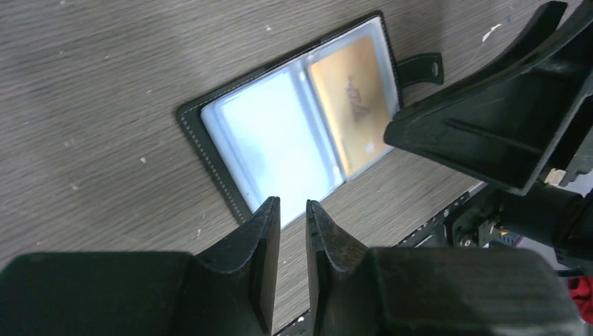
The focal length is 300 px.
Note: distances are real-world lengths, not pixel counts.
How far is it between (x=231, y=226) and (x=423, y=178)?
187 millimetres

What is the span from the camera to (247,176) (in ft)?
0.610

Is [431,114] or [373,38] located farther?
[373,38]

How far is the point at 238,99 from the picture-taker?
0.171 m

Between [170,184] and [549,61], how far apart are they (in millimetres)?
201

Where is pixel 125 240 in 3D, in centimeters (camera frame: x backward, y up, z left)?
(-17.0, -4.0, 9.7)

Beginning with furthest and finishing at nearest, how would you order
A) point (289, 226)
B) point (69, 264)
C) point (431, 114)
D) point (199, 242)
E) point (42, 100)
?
point (289, 226) → point (199, 242) → point (431, 114) → point (42, 100) → point (69, 264)

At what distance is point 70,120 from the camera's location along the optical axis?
0.144 m

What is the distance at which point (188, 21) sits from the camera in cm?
15.7

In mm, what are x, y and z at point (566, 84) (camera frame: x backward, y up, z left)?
(-139, 40, -126)

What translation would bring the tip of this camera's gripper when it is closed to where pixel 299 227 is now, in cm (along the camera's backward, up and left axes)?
(-8.0, -2.6, -0.5)

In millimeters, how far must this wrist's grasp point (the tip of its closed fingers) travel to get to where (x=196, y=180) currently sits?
67

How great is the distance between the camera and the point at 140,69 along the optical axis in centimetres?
15.2

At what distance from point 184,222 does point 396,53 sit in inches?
7.67

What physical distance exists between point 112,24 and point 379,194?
0.719ft

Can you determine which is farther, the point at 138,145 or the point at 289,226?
the point at 289,226

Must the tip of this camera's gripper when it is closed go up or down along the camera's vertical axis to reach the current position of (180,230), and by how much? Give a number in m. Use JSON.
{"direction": "down", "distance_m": 0.019}

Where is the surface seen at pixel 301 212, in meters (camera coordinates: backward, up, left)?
(-0.213, -0.030, -0.004)

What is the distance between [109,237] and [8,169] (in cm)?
5.6

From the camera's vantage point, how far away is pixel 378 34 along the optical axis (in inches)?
8.15

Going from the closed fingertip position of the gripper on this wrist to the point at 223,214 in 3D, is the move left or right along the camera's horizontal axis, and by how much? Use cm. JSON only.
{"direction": "left", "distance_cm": 4.5}

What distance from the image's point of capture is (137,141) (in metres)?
0.160

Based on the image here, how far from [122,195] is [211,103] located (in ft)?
0.228

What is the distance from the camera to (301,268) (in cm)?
24.0

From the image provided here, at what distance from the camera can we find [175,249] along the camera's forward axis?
193 millimetres

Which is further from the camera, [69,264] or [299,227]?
[299,227]

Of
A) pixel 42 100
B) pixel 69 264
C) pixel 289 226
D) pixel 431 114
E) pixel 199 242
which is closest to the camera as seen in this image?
pixel 69 264
